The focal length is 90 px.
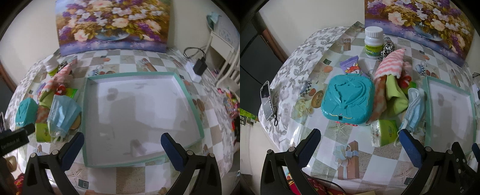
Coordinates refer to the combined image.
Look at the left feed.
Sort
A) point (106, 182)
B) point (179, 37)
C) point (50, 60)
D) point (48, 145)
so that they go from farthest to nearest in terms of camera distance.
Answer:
point (179, 37), point (50, 60), point (48, 145), point (106, 182)

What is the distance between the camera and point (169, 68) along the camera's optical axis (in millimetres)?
318

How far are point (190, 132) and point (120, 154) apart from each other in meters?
0.19

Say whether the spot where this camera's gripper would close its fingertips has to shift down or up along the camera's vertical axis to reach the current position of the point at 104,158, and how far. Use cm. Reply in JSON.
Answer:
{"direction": "down", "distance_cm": 7.6}

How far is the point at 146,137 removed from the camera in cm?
19.4

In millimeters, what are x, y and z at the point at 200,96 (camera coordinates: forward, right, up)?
(259, 305, 37)

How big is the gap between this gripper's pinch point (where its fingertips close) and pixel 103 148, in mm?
87

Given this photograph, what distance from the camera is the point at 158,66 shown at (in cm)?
32.3

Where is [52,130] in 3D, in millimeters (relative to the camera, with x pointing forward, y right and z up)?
(156, -153, -55)

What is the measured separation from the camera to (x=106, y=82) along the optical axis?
0.27 meters

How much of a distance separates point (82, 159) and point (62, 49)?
0.55 meters

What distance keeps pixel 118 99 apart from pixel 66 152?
193mm

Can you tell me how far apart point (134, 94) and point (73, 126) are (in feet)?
0.59

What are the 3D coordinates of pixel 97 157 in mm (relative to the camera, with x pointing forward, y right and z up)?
(172, -51, -110)

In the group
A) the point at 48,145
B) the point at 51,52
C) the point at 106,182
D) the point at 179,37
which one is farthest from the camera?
the point at 51,52

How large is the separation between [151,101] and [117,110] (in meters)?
0.10

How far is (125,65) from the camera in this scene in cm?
32.0

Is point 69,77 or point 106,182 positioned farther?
point 69,77

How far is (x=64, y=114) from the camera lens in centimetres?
17.7

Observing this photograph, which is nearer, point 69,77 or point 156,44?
point 69,77

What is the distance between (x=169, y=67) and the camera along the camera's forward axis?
0.32 meters

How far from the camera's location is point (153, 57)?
0.36 metres

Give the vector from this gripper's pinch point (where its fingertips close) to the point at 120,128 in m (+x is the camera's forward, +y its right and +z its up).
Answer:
(0.076, -0.003, -0.014)

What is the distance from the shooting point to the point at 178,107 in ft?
0.75

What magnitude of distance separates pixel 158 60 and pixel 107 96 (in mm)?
279

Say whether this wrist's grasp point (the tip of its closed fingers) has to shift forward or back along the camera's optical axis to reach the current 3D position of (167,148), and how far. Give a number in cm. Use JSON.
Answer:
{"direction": "back", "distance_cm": 4.6}

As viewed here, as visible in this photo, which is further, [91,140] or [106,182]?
[91,140]
